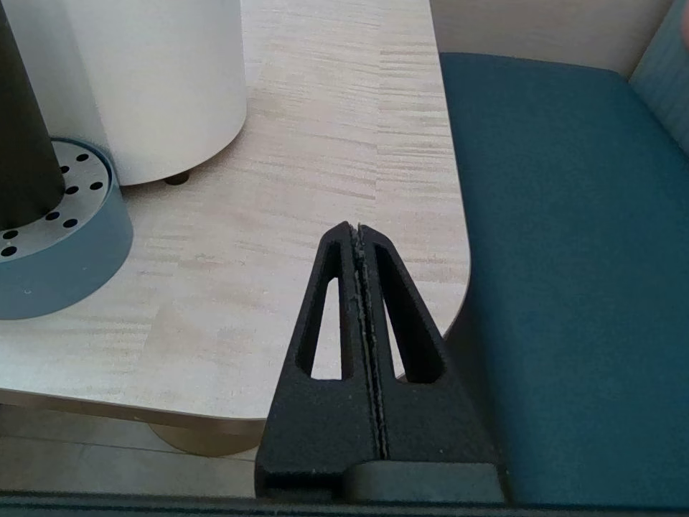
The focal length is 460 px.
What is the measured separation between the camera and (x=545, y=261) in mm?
674

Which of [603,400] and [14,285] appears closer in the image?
[14,285]

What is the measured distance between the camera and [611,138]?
2.925 ft

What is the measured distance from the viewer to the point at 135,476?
0.910 meters

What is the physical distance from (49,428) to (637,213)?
48.14 inches

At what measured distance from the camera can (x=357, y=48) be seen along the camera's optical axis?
0.529 m

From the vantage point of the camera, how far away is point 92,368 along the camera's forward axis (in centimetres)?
24.3

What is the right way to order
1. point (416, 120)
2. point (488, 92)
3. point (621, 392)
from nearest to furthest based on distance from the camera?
1. point (416, 120)
2. point (621, 392)
3. point (488, 92)

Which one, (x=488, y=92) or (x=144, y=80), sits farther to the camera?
(x=488, y=92)

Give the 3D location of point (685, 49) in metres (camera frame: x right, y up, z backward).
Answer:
(0.671, 0.412, -0.944)

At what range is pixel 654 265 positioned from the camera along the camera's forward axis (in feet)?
2.238

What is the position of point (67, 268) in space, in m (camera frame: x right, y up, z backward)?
(-0.159, -0.005, -0.250)

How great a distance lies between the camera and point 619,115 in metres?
0.946

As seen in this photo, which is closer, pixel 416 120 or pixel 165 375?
pixel 165 375

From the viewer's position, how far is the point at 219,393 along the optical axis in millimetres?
240

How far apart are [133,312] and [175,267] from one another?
0.041 m

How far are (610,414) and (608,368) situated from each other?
0.198 ft

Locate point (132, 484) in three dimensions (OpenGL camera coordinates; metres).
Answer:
(-0.436, -0.463, -0.901)

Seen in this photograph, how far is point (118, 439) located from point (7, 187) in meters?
0.905

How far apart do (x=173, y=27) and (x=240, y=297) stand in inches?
6.78

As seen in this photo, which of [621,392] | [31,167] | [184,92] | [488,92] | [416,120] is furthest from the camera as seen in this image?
[488,92]

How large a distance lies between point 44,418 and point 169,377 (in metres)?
0.980

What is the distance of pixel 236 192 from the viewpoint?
34.8cm
